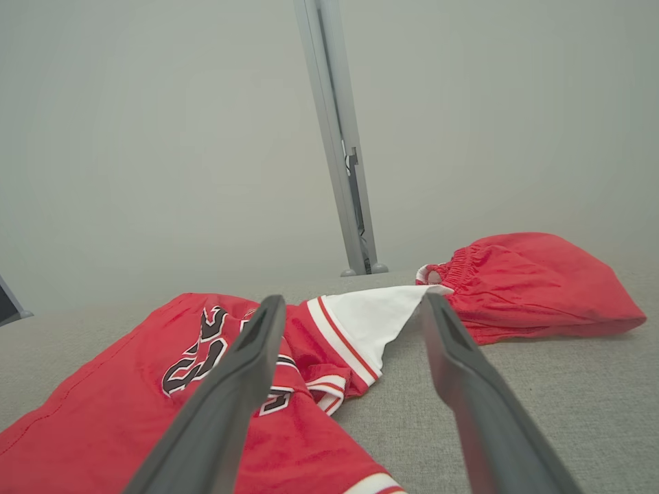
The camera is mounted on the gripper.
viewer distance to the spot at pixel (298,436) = 7.6 inches
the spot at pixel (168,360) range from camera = 12.7 inches
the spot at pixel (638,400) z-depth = 7.9 inches
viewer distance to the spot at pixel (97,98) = 28.7 inches
